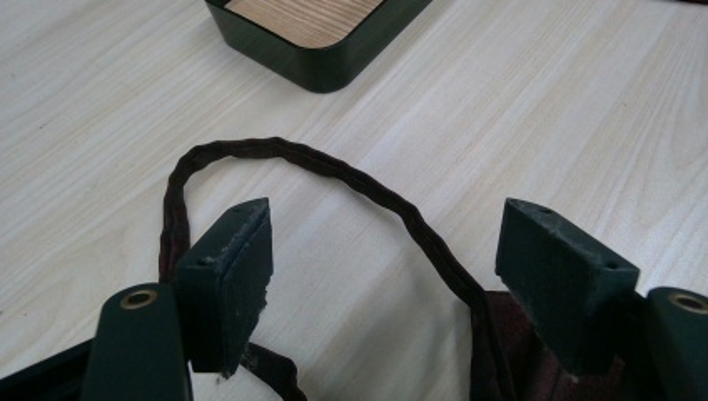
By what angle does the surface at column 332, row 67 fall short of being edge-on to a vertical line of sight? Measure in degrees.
3
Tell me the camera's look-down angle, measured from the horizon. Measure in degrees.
64
